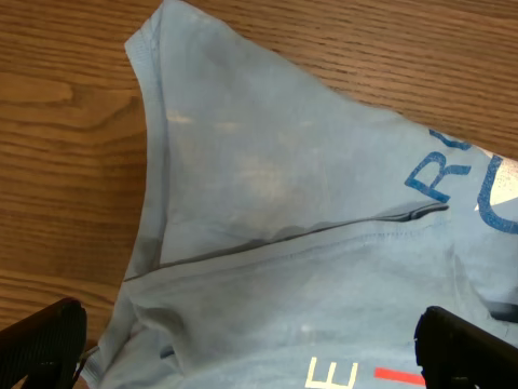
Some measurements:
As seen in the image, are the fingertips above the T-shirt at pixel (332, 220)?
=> no
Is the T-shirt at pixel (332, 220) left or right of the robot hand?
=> right
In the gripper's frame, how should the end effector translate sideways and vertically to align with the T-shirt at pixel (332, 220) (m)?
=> right 0.049 m and down 0.038 m
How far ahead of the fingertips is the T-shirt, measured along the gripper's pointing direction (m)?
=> 0.118 m
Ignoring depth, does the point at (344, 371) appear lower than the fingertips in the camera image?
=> yes
